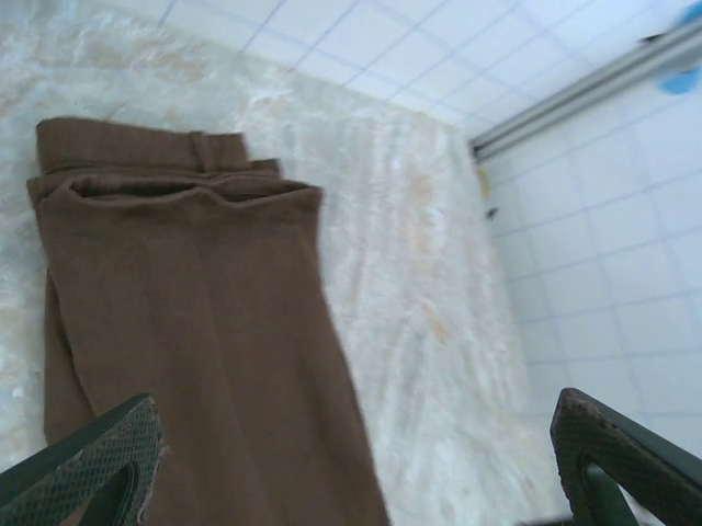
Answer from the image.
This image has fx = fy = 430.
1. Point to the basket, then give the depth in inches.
Not in the image.
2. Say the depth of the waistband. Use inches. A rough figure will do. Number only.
12
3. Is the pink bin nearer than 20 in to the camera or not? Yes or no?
Can't see any pink bin.
